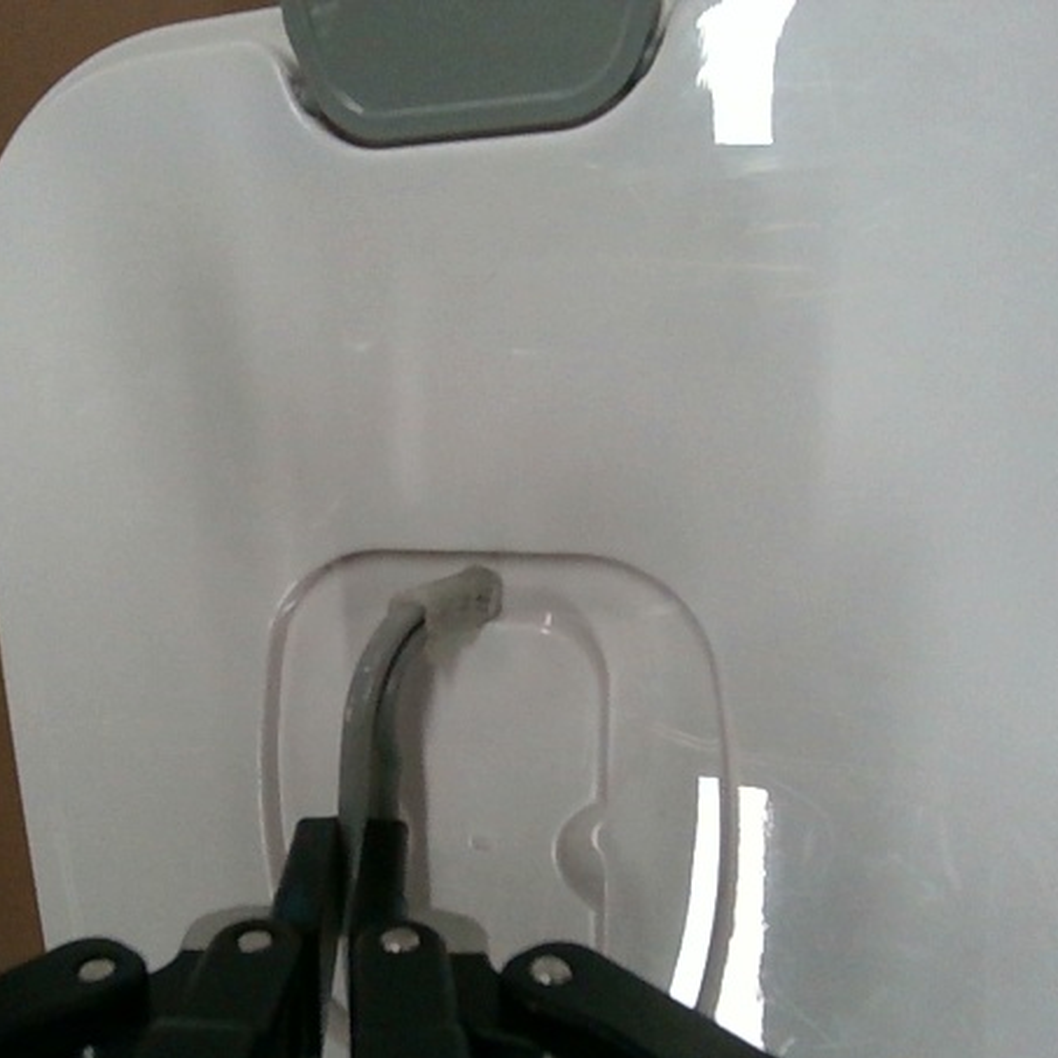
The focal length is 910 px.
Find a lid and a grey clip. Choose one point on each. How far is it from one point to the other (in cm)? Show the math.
Lid: pixel (919, 421), depth ≈ 21.0 cm
Grey clip: pixel (463, 59), depth ≈ 22.1 cm
Offset across the image ≈ 13.9 cm
Depth offset = 22.1 - 21.0 = 1.1 cm
Straight-line distance = √(offset across the image² + depth offset²) = √(13.9² + 1.1²) = 13.9 cm
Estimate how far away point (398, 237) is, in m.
0.235
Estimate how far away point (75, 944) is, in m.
0.115
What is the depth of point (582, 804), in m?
0.245
